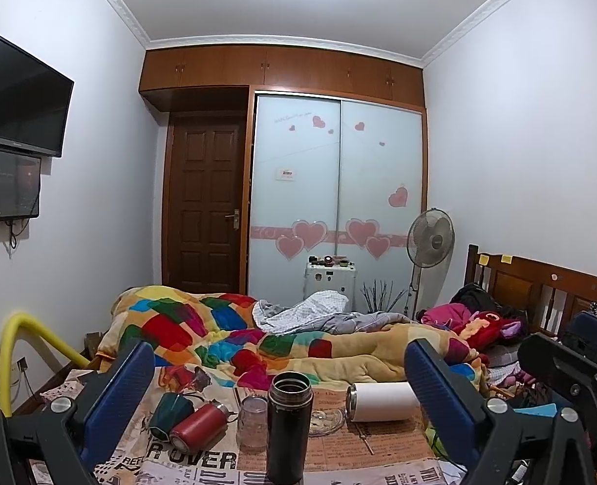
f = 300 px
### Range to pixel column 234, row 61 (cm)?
approximately 219.8 centimeters

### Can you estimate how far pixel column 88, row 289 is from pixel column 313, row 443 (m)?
approximately 1.823 meters

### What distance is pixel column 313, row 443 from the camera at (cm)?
approximately 47.1 centimeters

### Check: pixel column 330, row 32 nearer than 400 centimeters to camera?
yes

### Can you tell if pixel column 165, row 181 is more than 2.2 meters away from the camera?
yes

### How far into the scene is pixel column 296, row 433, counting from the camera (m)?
approximately 0.352 meters

